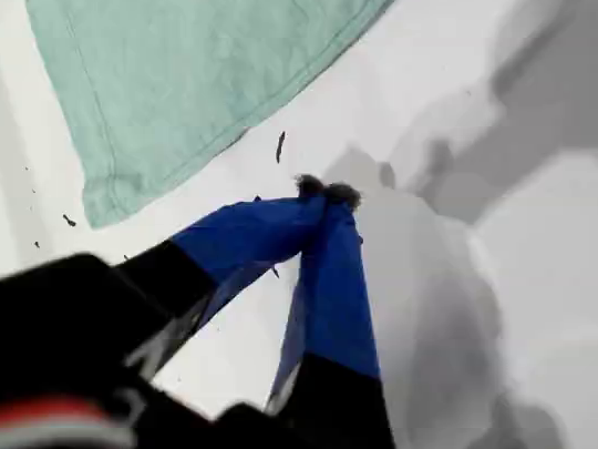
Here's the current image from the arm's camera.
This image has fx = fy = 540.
Q1. What's the z-distance of pixel [254, 13] from the camera? No need to be exact.
A1. 200 mm.

Q2. Could you estimate how far pixel [18, 136] is from the camera? No need to be exact.
A2. 306 mm.

Q3. Tell me the distance from the camera to pixel [364, 55]. No need to be exact.
A3. 178 mm.

Q4. How far would I have to move to get from pixel [392, 333] to pixel [254, 13] in a straight line? No need to be exact.
A4. 125 mm.

Q5. Distance between pixel [1, 113] and pixel [364, 55] please
No need to be exact.
A5. 233 mm.

